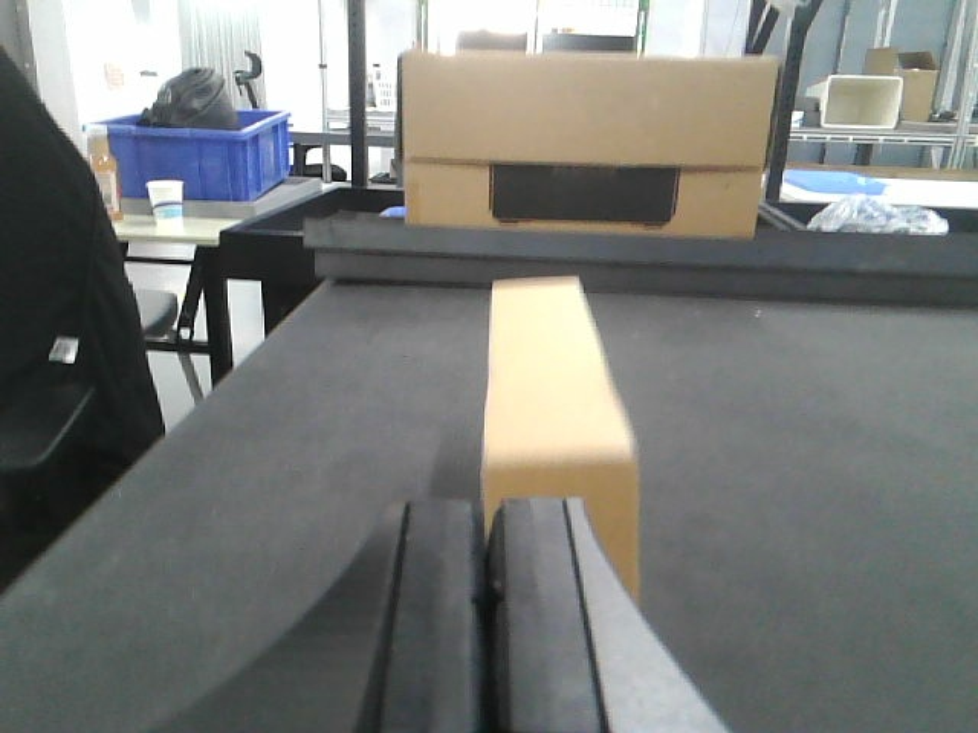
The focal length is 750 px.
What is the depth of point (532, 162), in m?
0.98
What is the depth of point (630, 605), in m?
0.09
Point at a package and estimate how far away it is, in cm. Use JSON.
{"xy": [550, 397], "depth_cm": 30.3}
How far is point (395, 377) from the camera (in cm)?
71.7
